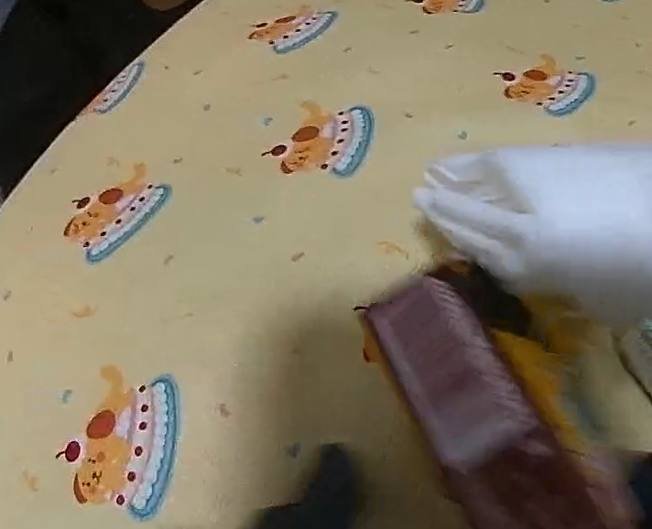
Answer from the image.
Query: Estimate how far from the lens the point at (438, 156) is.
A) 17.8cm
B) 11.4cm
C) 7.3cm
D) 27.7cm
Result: A
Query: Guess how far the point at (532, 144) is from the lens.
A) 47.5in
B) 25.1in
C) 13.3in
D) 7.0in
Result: D
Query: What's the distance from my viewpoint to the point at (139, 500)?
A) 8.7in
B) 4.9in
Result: B
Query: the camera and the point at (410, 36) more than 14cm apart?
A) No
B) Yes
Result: B
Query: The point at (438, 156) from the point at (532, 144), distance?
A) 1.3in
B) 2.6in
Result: A
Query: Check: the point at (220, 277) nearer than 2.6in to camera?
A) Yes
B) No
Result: B
